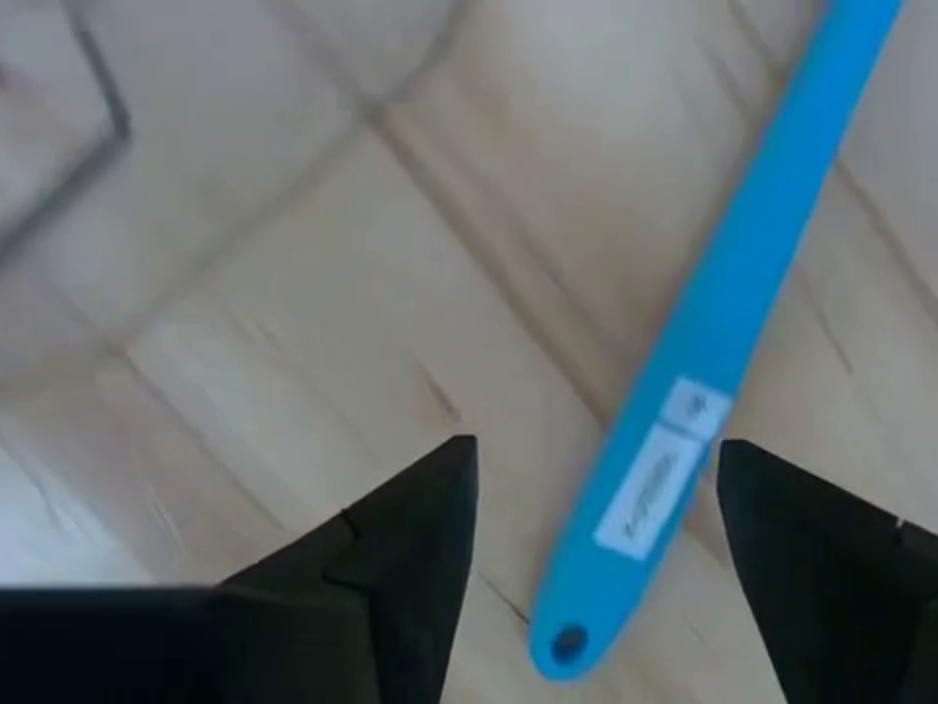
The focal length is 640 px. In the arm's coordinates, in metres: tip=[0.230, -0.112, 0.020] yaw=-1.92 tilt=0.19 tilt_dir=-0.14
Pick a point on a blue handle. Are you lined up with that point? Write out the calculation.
Blue handle: at (641, 485)
Going straight down, the gripper lands at: (593, 409)
Error right in the picture: about 0.009 m
Error up in the picture: about -0.013 m
Picture right, in the arm's axes = (cos(yaw), sin(yaw)) = (cos(-1.92), sin(-1.92)) = (-0.342, -0.940)
Picture up, in the arm's axes = (-sin(yaw), cos(yaw)) = (0.940, -0.342)
Move = error right * picture right + error up * picture up = 0.009 * (-0.342, -0.940) + (-0.013) * (0.940, -0.342) = (-0.015, -0.004) m
New position = tip + move = (0.230, -0.112) + (-0.015, -0.004) = (0.215, -0.116) m
Distance to move = sqrt((-0.015)^2 + (-0.004)^2) = 0.016 m
Lined up (within 0.02 m)? 0.016 < 0.02, so yes
